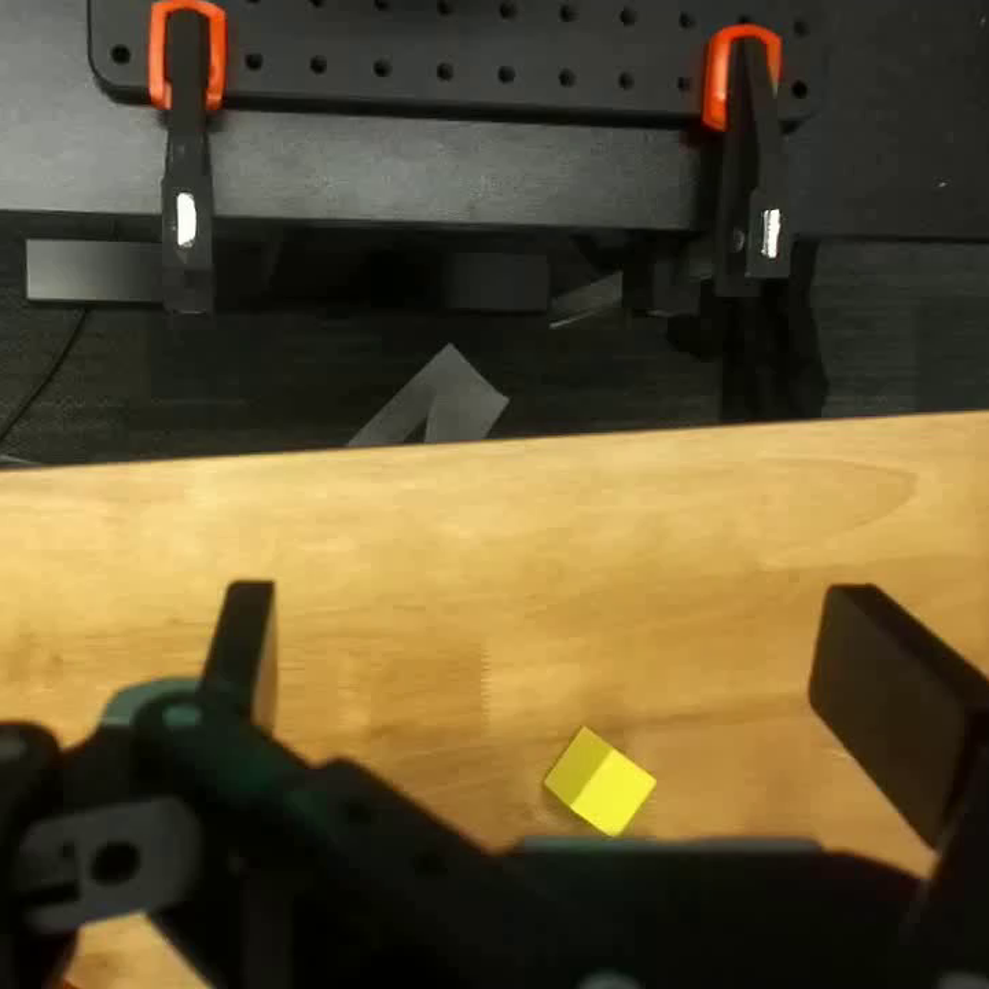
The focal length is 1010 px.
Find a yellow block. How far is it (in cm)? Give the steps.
Location: (602, 782)
Edges: (559, 756), (637, 812)
Size in the image = √((637 - 559)² + (812 - 756)²) = 96 px
Actual size ≈ 4.3 cm
Depth = focal length × actual size / size in the image = 1010 × 4.3 / 96 = 45.2 cm
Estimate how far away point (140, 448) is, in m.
1.28
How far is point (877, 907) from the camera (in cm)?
8.8
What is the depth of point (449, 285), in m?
1.24
